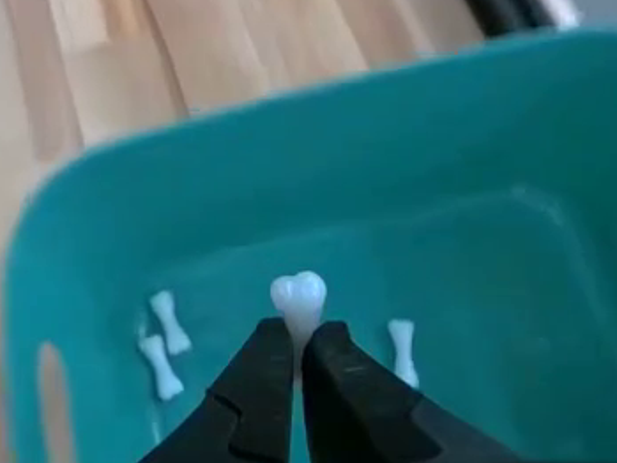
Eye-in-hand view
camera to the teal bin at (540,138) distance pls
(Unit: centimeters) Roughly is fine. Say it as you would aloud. twenty-one centimetres
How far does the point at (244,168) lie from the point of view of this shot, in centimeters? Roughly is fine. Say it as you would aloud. nineteen centimetres
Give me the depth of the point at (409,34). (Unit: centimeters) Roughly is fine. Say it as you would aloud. twenty-seven centimetres
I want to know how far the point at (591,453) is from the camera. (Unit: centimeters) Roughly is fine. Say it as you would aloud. twenty centimetres
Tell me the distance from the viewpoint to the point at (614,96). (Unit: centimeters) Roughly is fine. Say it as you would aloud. nineteen centimetres
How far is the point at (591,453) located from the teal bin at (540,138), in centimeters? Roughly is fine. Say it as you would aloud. eleven centimetres
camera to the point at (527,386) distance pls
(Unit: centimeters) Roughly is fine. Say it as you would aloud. twenty-one centimetres
